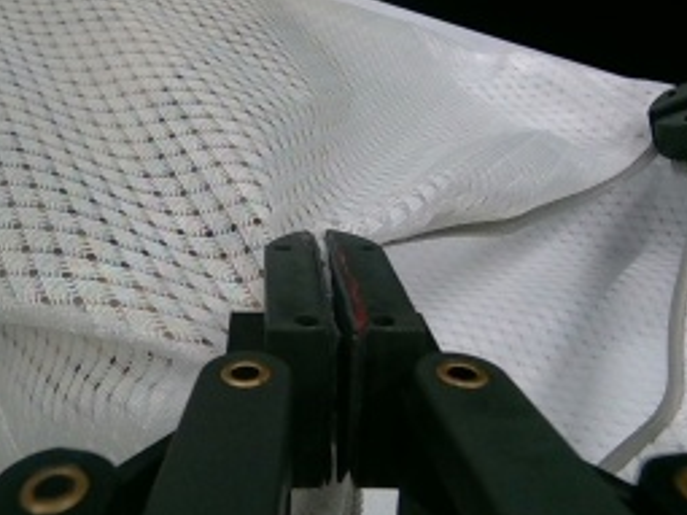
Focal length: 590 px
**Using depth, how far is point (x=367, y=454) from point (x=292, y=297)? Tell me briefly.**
Point (x=367, y=454) and point (x=292, y=297) sit about 1.0 in from each other.

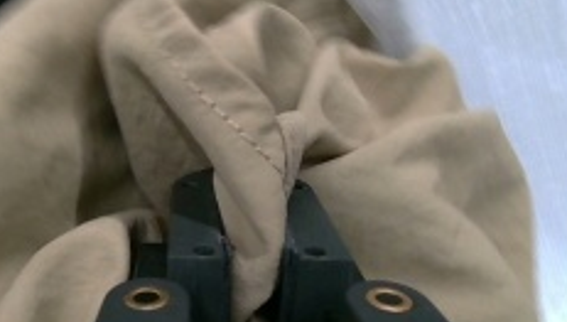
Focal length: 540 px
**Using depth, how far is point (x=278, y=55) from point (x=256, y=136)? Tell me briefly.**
Point (x=278, y=55) and point (x=256, y=136) sit about 2.1 in from each other.

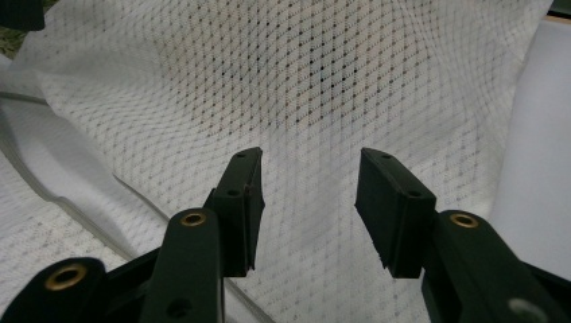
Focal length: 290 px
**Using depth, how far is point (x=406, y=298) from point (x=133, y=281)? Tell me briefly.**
Point (x=406, y=298) and point (x=133, y=281) sit about 4.1 in from each other.

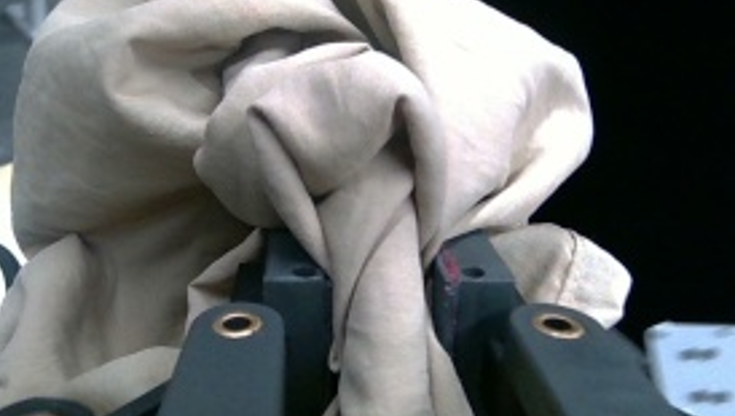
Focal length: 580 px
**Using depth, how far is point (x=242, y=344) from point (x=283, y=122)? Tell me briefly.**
Point (x=242, y=344) and point (x=283, y=122) sit about 1.3 in from each other.

